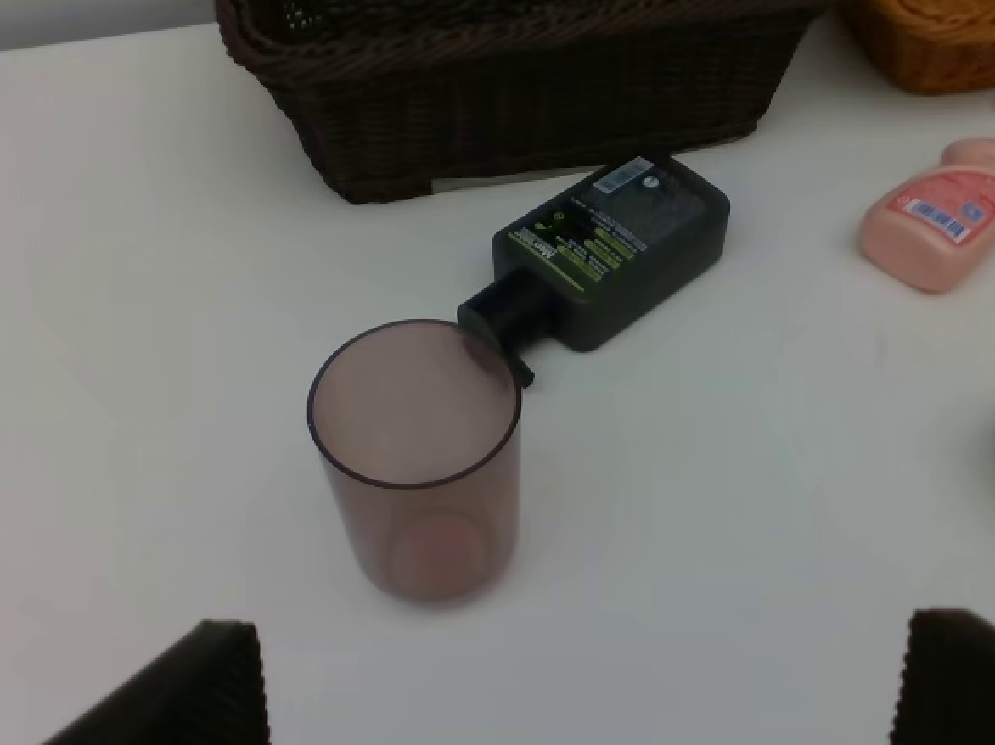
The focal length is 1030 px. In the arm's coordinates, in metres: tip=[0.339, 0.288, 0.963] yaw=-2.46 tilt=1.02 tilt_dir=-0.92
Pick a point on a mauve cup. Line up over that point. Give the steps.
Mauve cup: at (416, 462)
Where the gripper would land: below the picture
Gap right in the picture ≈ -0.044 m
Gap up in the picture ≈ 0.159 m
Picture right, in the arm's axes = (cos(yaw), sin(yaw)) = (cos(-2.46), sin(-2.46)) = (-0.777, -0.630)
Picture up, in the arm's axes = (-sin(yaw), cos(yaw)) = (0.630, -0.777)
Move = gap right * picture right + gap up * picture up = -0.044 * (-0.777, -0.630) + 0.159 * (0.630, -0.777) = (0.134, -0.096) m
Target = tip + move = (0.339, 0.288) + (0.134, -0.096) = (0.473, 0.192) m
Length of the move = sqrt(0.134^2 + (-0.096)^2) = 0.165 m
Lined up before moving (within 0.02 m)? 0.165 >= 0.02, so no
